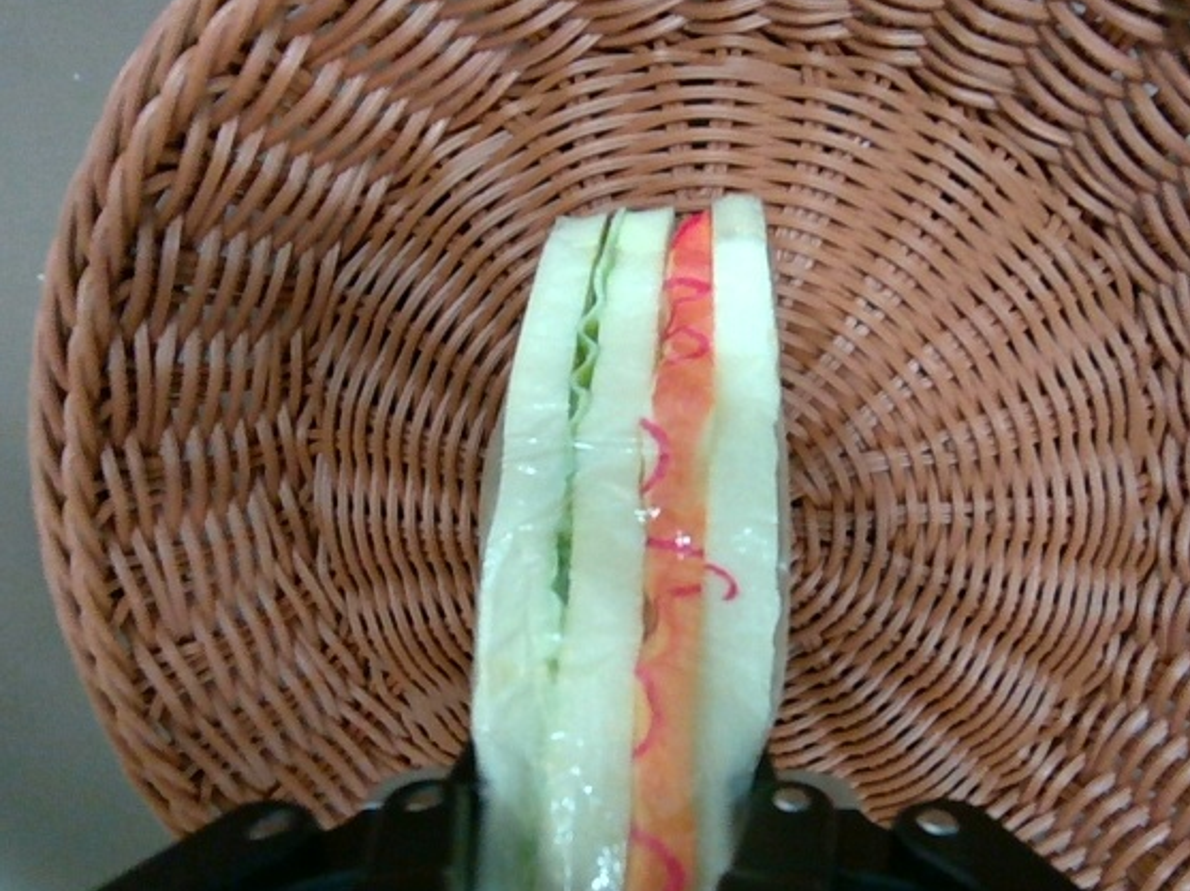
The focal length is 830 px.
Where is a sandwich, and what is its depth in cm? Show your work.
Position in the image: (629, 650)
Edges: (481, 572), (784, 597)
Span in the image = √((784 − 481)² + (597 − 572)²) = 304 px
Physical span ≈ 4.7 cm
Depth = focal length × physical span ÷ span in the image = 830 × 4.7 ÷ 304 = 12.8 cm
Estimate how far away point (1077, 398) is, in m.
0.195
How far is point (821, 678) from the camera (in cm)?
21.8
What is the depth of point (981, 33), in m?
0.168
